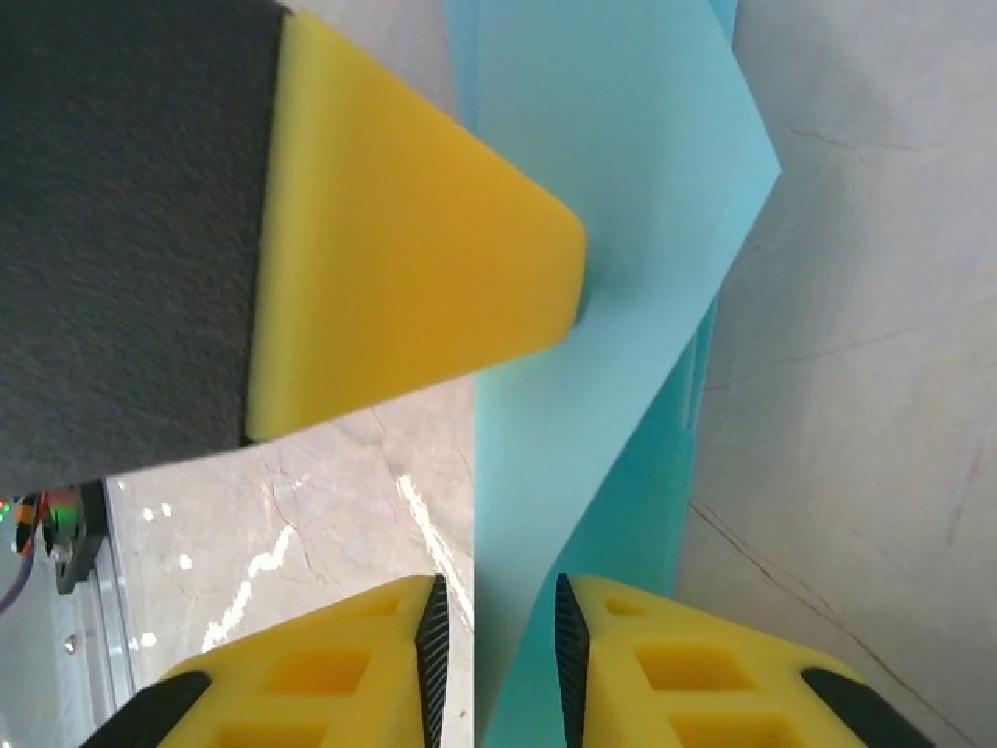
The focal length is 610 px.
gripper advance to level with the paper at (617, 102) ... 3.4 cm
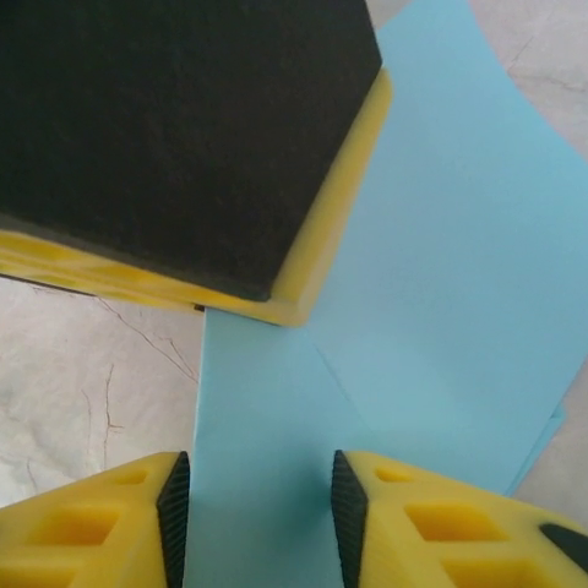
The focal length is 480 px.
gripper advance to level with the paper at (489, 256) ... 5.8 cm
